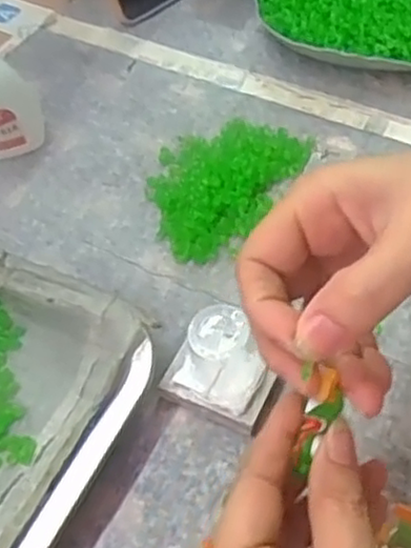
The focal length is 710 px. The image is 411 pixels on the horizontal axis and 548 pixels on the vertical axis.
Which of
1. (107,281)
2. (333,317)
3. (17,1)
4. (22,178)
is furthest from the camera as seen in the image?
(17,1)

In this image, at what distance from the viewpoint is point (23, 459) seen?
34.3cm

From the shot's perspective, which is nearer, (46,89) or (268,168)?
(268,168)

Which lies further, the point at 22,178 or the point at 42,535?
the point at 22,178

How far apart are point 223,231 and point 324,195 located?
165 mm

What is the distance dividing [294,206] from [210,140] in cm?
21.0

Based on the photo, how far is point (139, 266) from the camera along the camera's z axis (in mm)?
398

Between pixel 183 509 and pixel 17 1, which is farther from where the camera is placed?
pixel 17 1

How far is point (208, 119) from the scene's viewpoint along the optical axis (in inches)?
17.97

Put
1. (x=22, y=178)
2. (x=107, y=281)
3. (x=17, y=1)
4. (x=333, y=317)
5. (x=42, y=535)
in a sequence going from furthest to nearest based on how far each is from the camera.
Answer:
(x=17, y=1) > (x=22, y=178) > (x=107, y=281) > (x=42, y=535) > (x=333, y=317)

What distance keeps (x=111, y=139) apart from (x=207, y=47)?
10.3 cm

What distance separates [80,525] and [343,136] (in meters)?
0.262

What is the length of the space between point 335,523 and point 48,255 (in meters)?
0.239

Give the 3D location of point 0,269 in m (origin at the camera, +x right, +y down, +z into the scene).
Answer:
(-0.102, -0.003, 0.374)

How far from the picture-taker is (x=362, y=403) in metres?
0.241

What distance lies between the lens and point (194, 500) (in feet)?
1.078

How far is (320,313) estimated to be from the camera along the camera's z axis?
0.225 metres

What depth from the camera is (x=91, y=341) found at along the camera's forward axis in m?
0.363

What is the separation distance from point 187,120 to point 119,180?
0.063 m

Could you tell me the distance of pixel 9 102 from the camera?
42.3 centimetres

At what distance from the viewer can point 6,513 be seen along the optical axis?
0.331 meters

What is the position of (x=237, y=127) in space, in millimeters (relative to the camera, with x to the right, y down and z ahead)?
(20, -93, 444)

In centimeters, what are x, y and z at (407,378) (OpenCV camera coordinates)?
(9.9, 5.1, 34.5)
